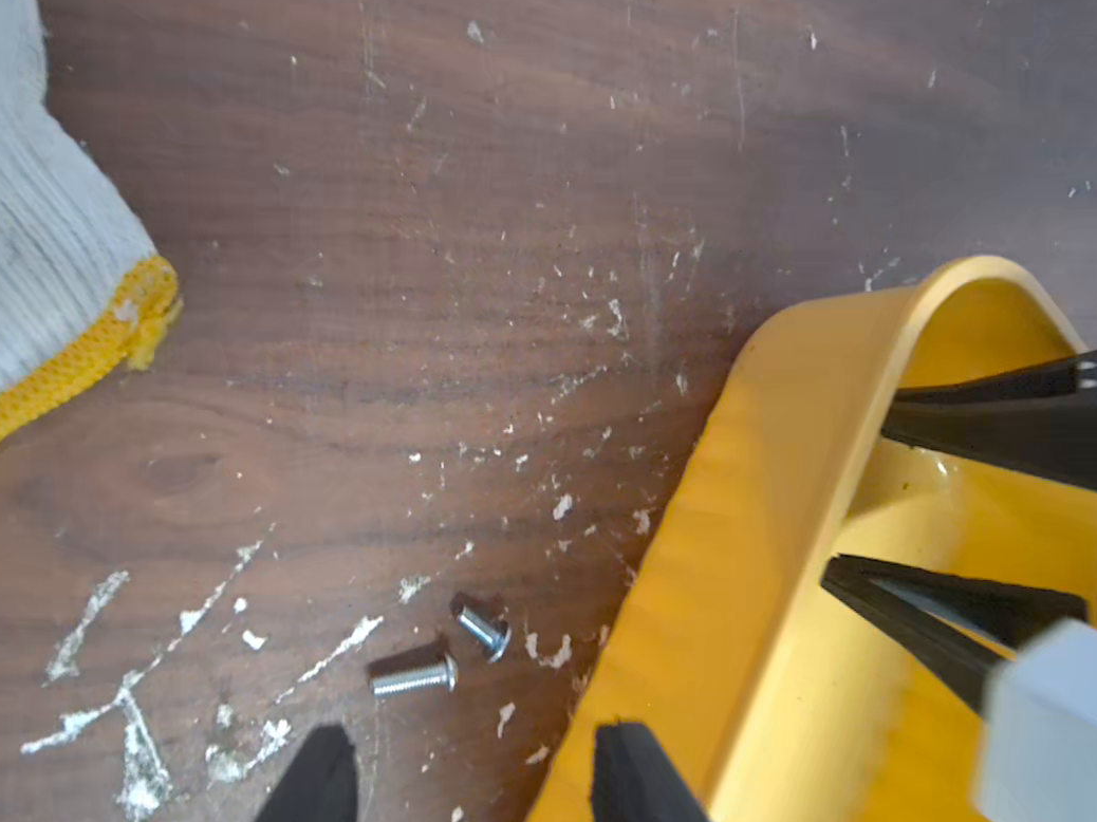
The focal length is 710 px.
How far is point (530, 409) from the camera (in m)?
0.207
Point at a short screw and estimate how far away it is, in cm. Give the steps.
Pixel: (441, 672)
Edges: (370, 680), (456, 670)
Span in pixels = √((456 - 370)² + (680 - 670)²) = 87 px
Physical span ≈ 2.4 cm
Depth = focal length × physical span / span in pixels = 710 × 2.4 / 87 = 19.6 cm
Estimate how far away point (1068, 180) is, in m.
0.325
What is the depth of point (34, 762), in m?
0.157
